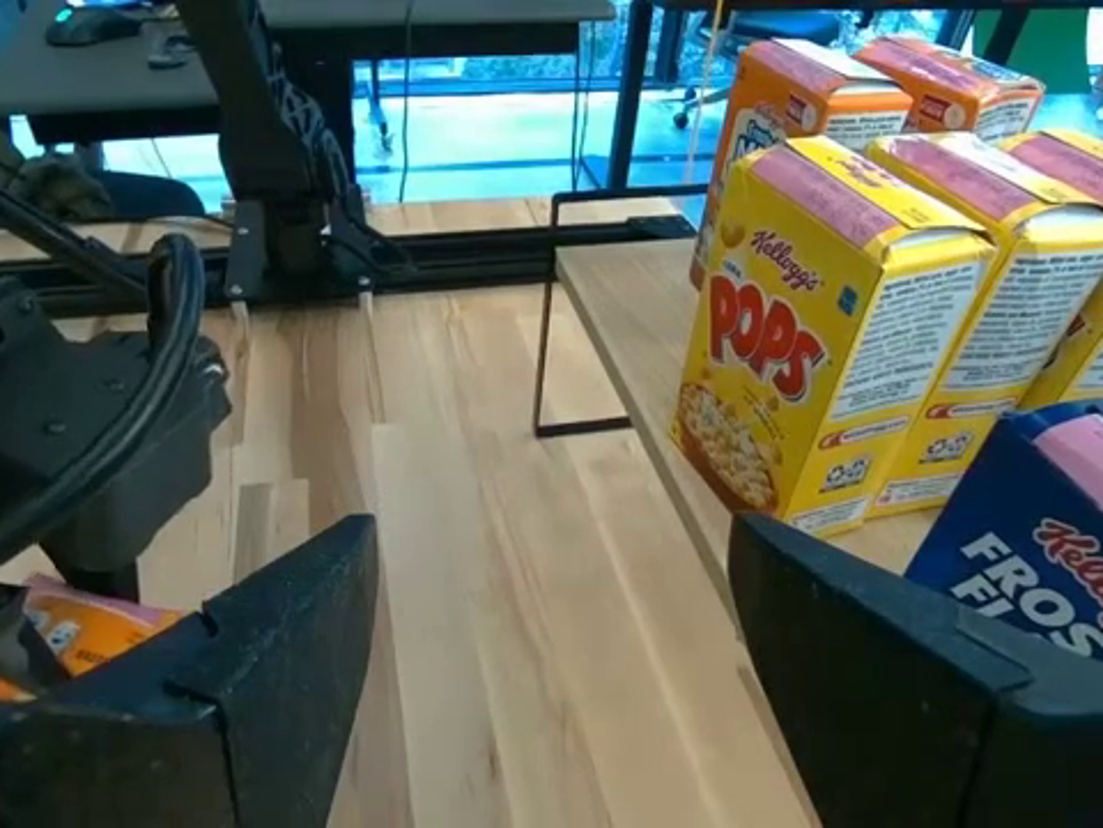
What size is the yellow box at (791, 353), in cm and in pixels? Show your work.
True size ≈ 12.4 cm
Edges: (722, 494), (883, 171)
Apparent size = √((883 - 722)² + (494 - 171)²) = 361 px
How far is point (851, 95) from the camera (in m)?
0.30
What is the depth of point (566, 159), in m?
2.85
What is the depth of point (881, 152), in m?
0.25
